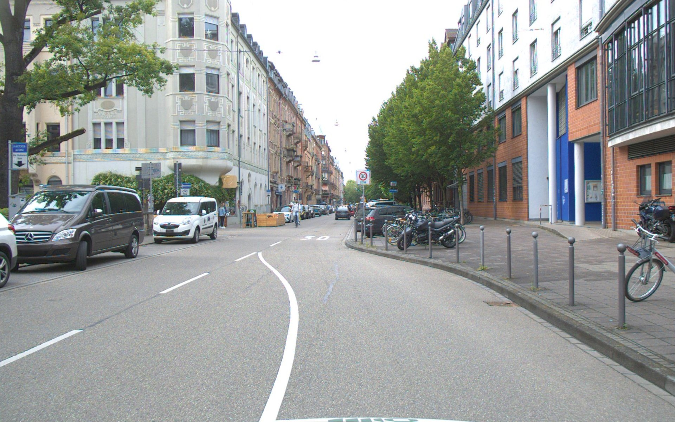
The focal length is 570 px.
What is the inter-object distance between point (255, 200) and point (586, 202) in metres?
36.2

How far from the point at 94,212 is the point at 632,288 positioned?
11.8m

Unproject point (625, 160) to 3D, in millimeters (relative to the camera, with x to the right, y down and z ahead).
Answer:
(10193, -1614, 20509)

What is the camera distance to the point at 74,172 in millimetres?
40790

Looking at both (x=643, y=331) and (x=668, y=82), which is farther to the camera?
(x=668, y=82)

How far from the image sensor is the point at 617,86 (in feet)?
64.7

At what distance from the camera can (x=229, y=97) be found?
42682 mm

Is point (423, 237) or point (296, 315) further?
point (423, 237)

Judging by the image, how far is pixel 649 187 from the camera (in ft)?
63.2

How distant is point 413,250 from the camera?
1808cm

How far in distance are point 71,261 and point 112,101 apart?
3073 centimetres

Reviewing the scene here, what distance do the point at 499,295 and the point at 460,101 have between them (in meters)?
24.5

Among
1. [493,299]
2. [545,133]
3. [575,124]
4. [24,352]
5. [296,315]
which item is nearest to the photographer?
[24,352]

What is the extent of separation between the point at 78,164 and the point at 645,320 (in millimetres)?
41054

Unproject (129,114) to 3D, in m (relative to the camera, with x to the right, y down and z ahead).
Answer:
(-15.31, -6.33, 40.63)

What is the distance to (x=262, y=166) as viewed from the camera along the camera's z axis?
6022 centimetres

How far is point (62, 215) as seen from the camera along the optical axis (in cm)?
1315

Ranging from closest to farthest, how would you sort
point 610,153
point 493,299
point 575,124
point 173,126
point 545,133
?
1. point 493,299
2. point 610,153
3. point 575,124
4. point 545,133
5. point 173,126

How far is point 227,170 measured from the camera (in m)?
41.9

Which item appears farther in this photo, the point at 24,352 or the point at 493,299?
the point at 493,299

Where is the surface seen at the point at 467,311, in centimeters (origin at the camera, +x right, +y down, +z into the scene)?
(188, 149, 855)

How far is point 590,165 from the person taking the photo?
88.1ft

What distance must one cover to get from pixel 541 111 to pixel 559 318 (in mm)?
27256
